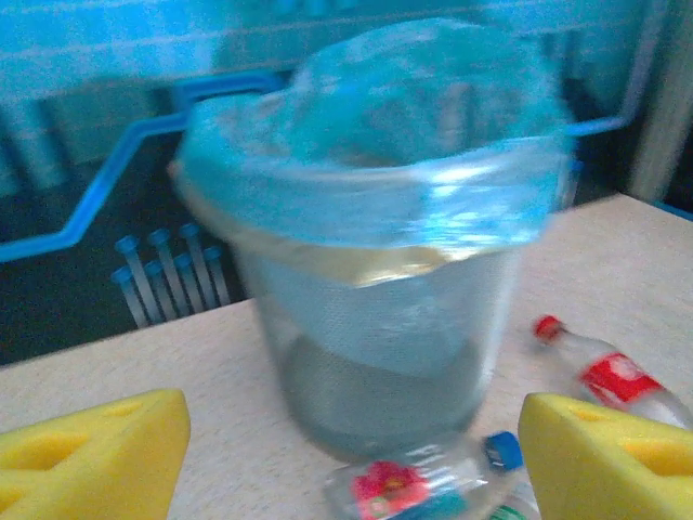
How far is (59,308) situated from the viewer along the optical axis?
509mm

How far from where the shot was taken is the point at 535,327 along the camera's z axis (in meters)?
0.463

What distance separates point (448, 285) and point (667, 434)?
0.184m

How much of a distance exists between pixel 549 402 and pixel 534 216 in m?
0.190

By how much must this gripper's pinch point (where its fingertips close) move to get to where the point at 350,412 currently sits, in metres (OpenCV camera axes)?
(0.002, 0.087, 0.241)

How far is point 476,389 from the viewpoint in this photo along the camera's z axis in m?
0.348

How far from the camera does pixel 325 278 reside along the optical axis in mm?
246

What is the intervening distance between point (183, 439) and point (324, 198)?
0.138 meters

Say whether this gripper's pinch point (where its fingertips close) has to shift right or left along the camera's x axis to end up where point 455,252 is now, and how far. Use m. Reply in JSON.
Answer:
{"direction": "right", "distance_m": 0.058}

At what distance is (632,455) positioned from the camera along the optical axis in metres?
0.067

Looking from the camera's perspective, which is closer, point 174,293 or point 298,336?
point 298,336

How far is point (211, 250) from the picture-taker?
549 millimetres

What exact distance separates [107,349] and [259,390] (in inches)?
8.75

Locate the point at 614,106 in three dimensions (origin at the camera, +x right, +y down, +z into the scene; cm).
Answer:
(44.1, -25.1, 68.6)

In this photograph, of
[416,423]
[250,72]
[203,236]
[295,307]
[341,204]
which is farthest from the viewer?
[203,236]

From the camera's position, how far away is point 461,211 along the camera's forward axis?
0.702 feet

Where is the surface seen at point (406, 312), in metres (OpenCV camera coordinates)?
(0.037, 0.033, 0.261)

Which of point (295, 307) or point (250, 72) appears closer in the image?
point (295, 307)

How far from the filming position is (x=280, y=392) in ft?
1.492

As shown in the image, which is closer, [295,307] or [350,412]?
[295,307]

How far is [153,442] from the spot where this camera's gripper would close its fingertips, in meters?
0.040

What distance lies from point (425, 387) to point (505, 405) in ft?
0.526

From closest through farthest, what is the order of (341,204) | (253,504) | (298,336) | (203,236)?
(341,204) < (298,336) < (253,504) < (203,236)

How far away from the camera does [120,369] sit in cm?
49.8

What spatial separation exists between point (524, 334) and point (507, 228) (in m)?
0.313

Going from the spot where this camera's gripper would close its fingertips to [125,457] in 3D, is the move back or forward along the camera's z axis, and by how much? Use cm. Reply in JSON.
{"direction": "back", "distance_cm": 2.3}

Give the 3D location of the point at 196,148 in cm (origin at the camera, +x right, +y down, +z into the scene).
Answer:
(-9.3, -6.8, 25.9)
